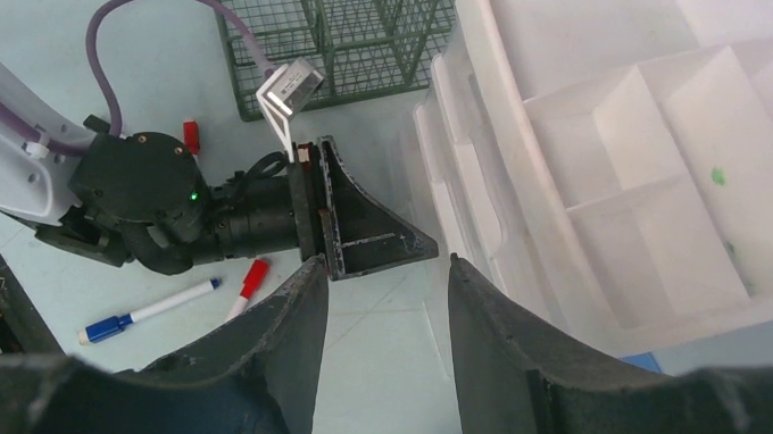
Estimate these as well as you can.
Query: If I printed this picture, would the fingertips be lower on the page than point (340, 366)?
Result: Nope.
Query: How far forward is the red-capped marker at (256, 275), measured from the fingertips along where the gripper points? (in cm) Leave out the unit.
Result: 13.9
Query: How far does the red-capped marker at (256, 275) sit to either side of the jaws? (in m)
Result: 0.115 left
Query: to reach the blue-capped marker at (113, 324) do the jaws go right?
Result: Nope.
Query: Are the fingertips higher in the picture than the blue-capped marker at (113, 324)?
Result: Yep.
